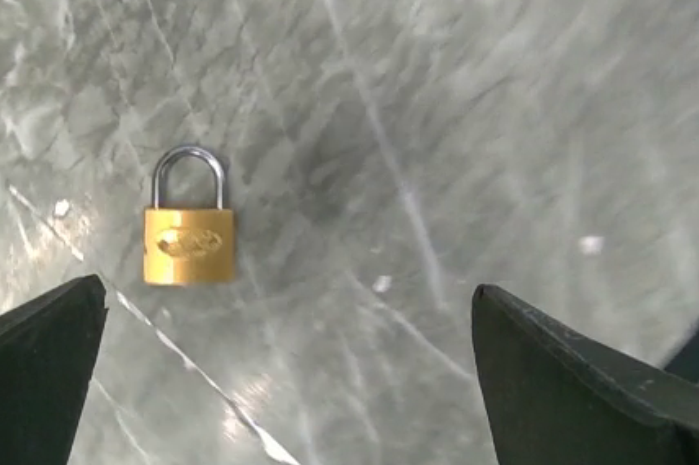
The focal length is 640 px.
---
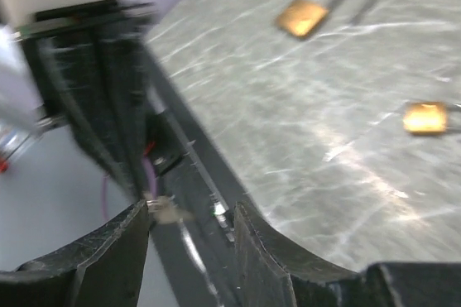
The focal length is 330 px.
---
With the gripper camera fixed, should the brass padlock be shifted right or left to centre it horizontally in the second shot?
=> Left
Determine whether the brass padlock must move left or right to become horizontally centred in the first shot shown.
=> Right
